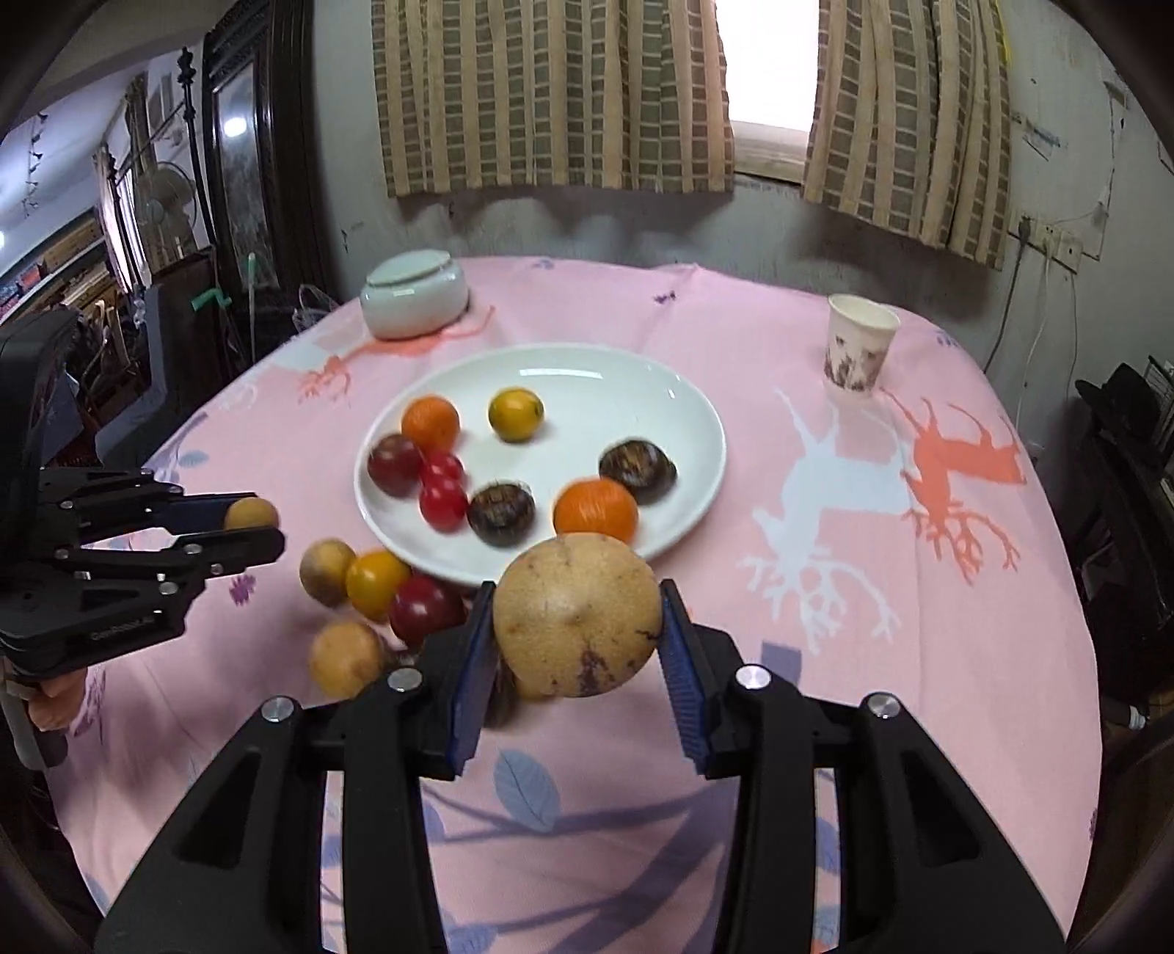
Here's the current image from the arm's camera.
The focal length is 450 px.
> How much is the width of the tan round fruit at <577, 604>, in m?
~0.039 meters
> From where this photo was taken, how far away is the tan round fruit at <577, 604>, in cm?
~9.4 centimeters
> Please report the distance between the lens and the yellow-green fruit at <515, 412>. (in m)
~0.317 meters
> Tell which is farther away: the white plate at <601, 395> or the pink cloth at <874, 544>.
the white plate
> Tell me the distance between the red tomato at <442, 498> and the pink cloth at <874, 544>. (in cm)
~27.6 centimeters
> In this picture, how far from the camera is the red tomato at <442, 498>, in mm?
~259 millimeters
